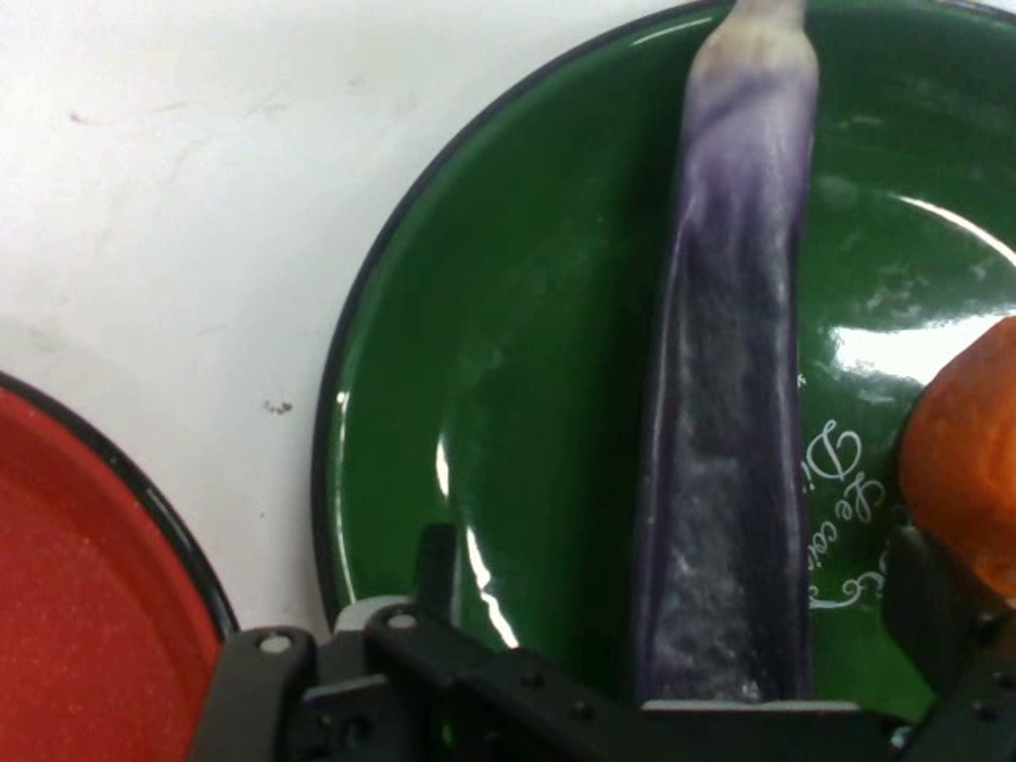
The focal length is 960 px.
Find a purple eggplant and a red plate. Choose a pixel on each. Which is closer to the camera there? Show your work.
Purple eggplant: pixel (731, 396), depth: about 20.0 cm
Red plate: pixel (78, 605), depth: about 23.6 cm
Depths: 20.0 < 23.6
Closer: purple eggplant
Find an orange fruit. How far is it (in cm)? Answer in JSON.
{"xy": [970, 453], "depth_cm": 19.0}
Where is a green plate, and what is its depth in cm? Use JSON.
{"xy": [524, 365], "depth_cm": 23.9}
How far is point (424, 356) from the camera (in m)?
0.229
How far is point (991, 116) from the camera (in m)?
0.230
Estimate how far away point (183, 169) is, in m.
0.267
